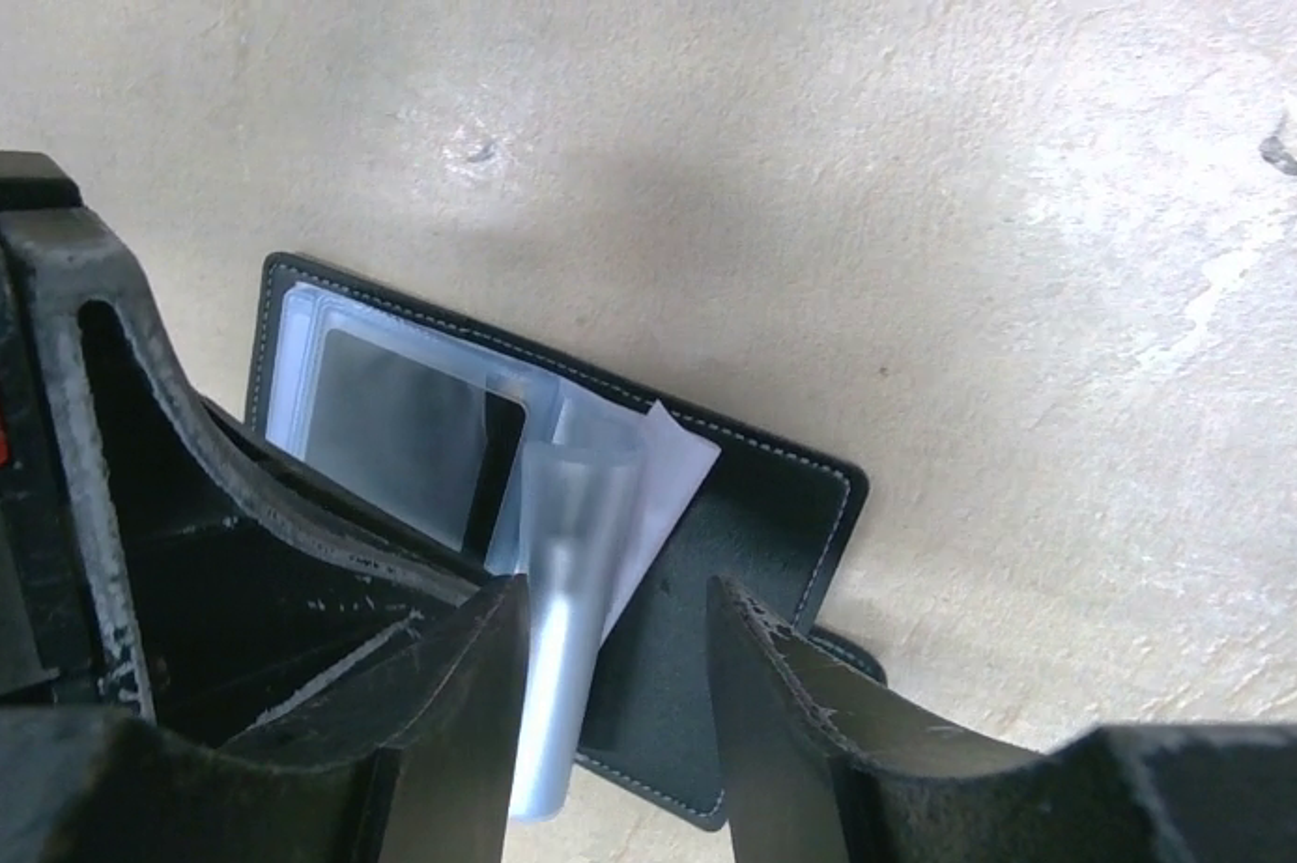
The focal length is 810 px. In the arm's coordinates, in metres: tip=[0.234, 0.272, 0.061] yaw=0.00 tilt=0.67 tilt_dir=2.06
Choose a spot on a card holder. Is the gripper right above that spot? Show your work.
Card holder: at (765, 523)
Spot straight below the gripper: (687, 526)
Error right in the picture ≈ 0.018 m
Error up in the picture ≈ 0.002 m
Picture right, in the arm's axes = (cos(yaw), sin(yaw)) = (cos(0.00), sin(0.00)) = (1.000, 0.000)
Picture up, in the arm's axes = (-sin(yaw), cos(yaw)) = (0.000, 1.000)
Move = error right × picture right + error up × picture up = 0.018 × (1.000, 0.000) + 0.002 × (0.000, 1.000) = (0.018, 0.002) m
Target = tip + move = (0.234, 0.272) + (0.018, 0.002) = (0.252, 0.274) m
Length of the move = √(0.018² + 0.002²) = 0.018 m
Lined up (within 0.02 m)? 0.018 < 0.02, so yes
